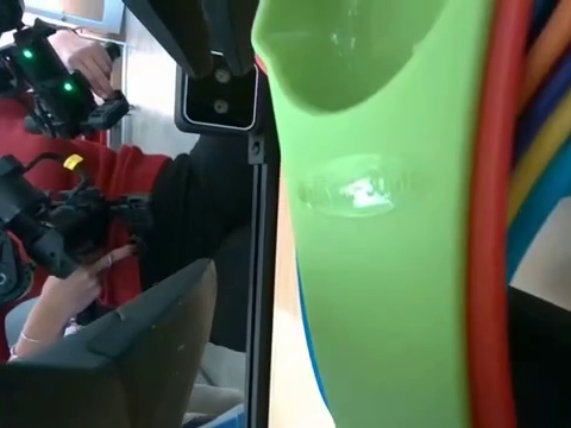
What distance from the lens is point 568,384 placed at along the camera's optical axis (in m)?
0.061

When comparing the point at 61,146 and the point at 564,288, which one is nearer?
the point at 564,288

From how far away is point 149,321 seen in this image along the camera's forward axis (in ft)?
0.225

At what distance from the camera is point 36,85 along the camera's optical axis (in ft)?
1.717

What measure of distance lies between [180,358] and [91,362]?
0.028 meters

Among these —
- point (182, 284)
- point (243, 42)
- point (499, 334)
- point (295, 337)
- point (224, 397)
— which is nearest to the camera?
point (499, 334)

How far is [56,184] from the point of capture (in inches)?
23.76

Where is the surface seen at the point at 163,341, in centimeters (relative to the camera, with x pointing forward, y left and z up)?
(7.3, 2.3, -2.4)

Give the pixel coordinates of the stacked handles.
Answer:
[375, 238]

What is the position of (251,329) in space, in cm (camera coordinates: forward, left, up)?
(25.5, 2.2, -7.6)

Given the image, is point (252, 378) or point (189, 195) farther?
point (189, 195)

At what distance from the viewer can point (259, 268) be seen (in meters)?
0.246

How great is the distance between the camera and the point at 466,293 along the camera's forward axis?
58 mm

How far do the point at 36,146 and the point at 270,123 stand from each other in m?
0.534

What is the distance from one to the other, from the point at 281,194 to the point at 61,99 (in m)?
0.464

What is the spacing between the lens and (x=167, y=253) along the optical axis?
0.617 meters

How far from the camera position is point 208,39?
13.3 cm

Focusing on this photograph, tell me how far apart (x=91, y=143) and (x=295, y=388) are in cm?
61.1
